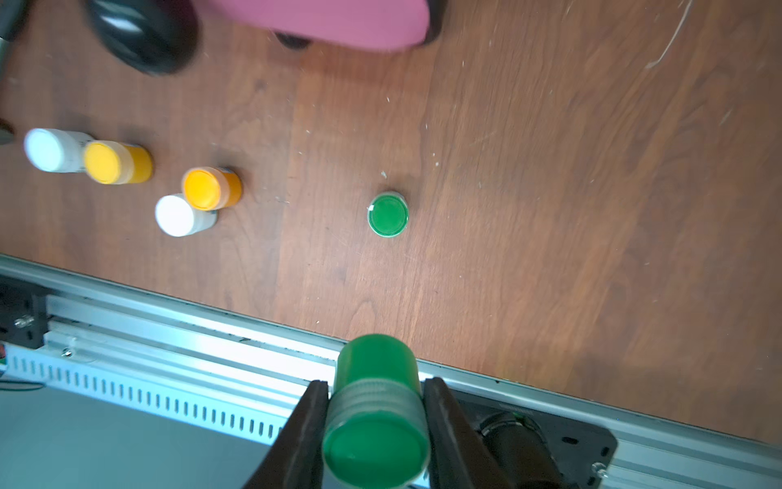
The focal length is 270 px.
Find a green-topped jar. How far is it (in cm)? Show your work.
Location: (376, 453)
Edge pixels: (327, 411), (424, 411)
Apparent size = 424 - 327 = 97 px
Real size: about 2.6 cm
Distance = focal length * real size / apparent size = 270 * 2.6 / 97 = 7.2 cm
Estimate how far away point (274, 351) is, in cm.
28.9
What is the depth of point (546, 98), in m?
0.223
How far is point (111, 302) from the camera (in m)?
0.293
